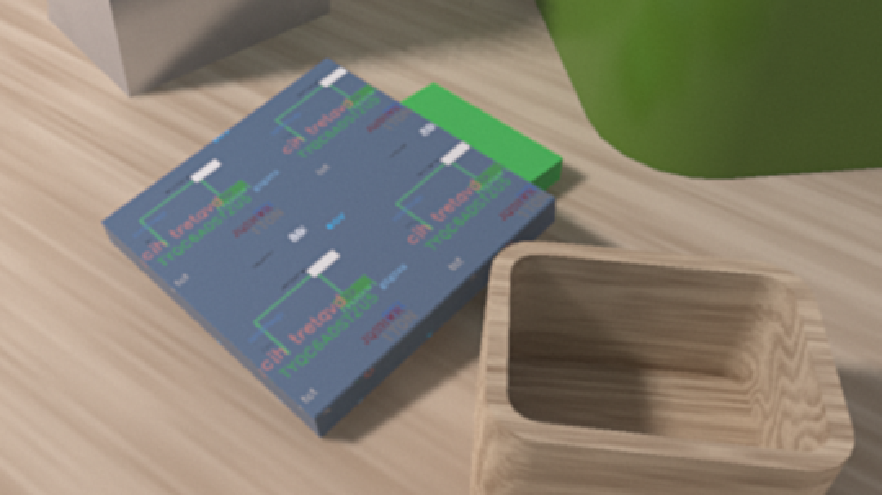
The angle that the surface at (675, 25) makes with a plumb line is 0 deg.
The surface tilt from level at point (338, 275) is 9 deg.
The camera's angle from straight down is 44 deg.
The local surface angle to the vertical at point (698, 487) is 0 deg.
